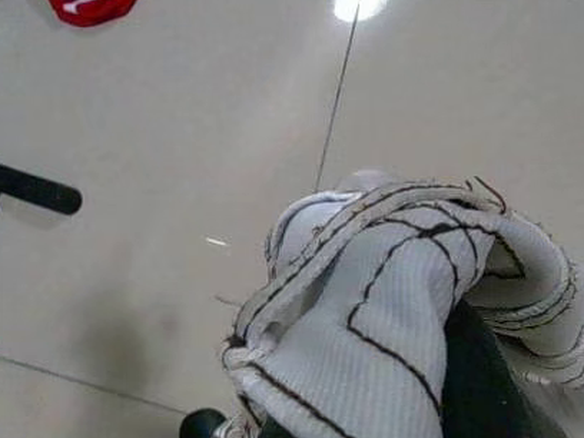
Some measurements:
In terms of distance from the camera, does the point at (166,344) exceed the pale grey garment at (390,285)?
Yes

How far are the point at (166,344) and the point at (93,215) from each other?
18.8cm

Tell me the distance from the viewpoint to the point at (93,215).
74.2cm

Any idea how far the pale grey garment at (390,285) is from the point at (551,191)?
59.3cm

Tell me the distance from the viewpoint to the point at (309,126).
68.0cm

